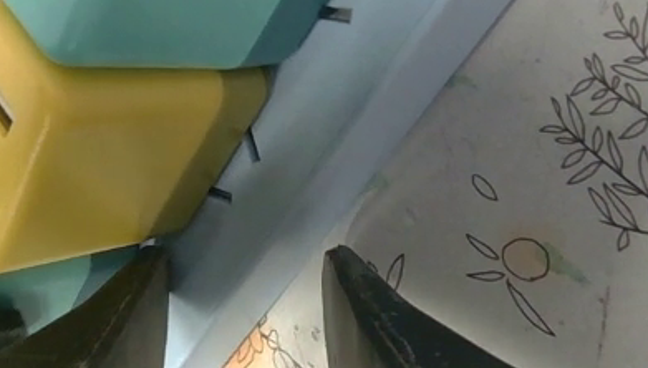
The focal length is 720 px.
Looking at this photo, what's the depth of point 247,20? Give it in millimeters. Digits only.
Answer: 102
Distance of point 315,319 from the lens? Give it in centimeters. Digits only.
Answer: 16.3
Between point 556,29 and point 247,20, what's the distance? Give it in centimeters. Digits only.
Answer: 5.4
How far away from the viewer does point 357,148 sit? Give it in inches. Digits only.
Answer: 4.8
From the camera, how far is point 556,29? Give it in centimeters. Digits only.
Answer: 12.3
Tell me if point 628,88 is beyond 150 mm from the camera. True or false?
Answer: False
